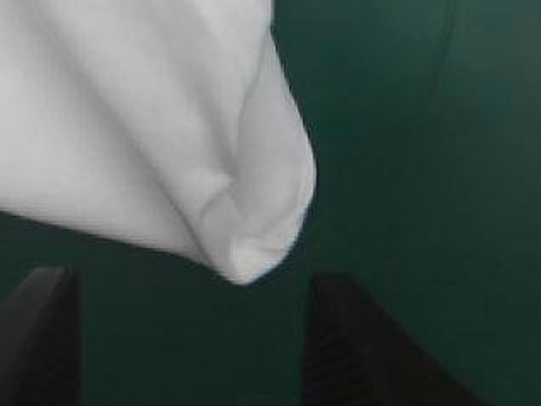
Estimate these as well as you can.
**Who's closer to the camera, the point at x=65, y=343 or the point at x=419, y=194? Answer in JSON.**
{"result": "point at x=65, y=343"}

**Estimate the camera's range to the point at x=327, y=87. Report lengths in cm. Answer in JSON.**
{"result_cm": 21}

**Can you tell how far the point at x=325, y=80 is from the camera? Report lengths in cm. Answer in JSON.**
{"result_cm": 21}

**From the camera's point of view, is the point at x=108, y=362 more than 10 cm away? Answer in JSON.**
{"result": true}

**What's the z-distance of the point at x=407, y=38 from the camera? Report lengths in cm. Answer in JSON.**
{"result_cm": 21}

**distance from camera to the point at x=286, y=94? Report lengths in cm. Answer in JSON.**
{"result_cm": 20}

